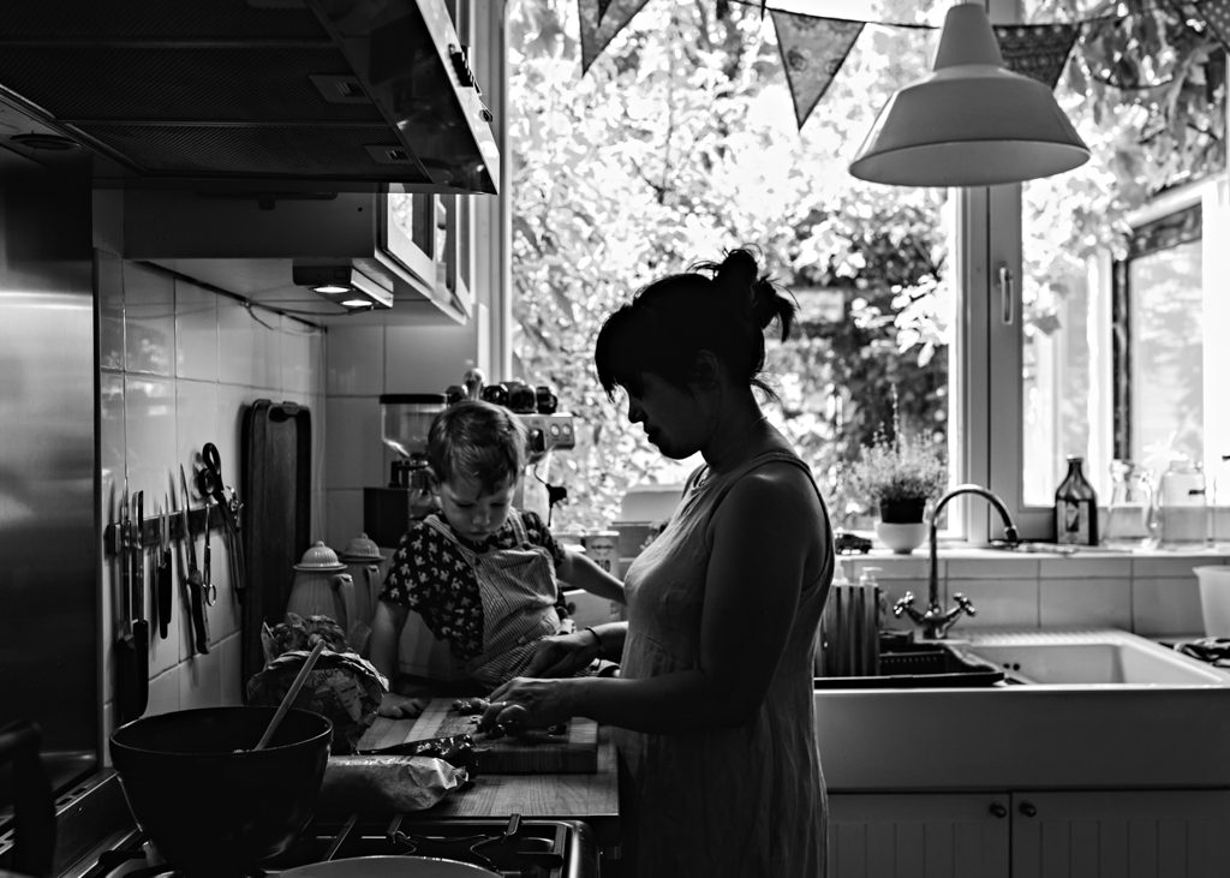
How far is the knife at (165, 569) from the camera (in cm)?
154.7
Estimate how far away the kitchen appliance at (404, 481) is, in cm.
244.5
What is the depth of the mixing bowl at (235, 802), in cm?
84.0
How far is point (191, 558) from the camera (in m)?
1.66
